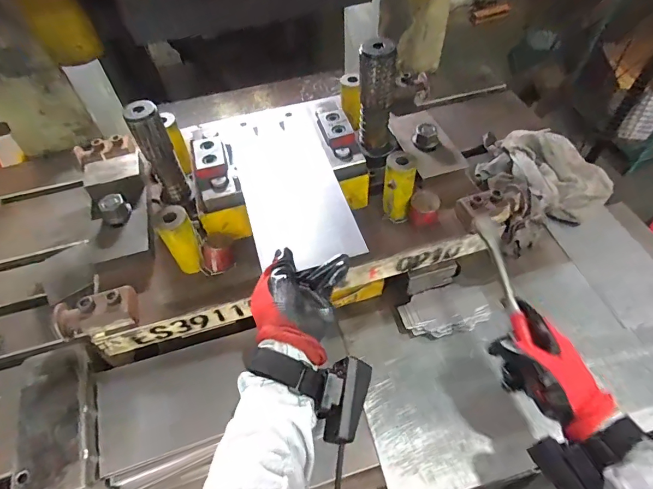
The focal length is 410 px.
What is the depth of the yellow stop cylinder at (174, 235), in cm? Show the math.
Edges: (163, 207), (196, 273)
Real size: about 9.5 cm
Apparent size = sqrt((196 - 163)^2 + (273 - 207)^2) = 74 px
Depth = focal length * real size / apparent size = 410 * 9.5 / 74 = 52.6 cm
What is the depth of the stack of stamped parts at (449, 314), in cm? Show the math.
Edges: (402, 324), (487, 299)
Real size: about 13.5 cm
Apparent size = sqrt((487 - 402)^2 + (324 - 299)^2) = 89 px
Depth = focal length * real size / apparent size = 410 * 13.5 / 89 = 62.2 cm
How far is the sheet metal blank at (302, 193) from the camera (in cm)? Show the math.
Edges: (282, 117), (318, 263)
Real size: about 19.7 cm
Apparent size = sqrt((318 - 282)^2 + (263 - 117)^2) = 150 px
Depth = focal length * real size / apparent size = 410 * 19.7 / 150 = 53.8 cm
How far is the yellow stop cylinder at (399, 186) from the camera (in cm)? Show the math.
Edges: (402, 150), (395, 222)
Real size: about 10.0 cm
Apparent size = sqrt((402 - 395)^2 + (222 - 150)^2) = 72 px
Depth = focal length * real size / apparent size = 410 * 10.0 / 72 = 56.9 cm
